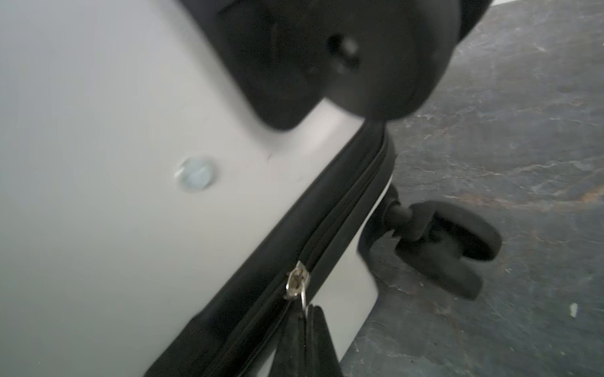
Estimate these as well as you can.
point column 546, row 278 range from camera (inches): 6.4
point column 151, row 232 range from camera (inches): 2.9
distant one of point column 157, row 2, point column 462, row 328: point column 462, row 328
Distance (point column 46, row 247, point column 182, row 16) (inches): 2.7
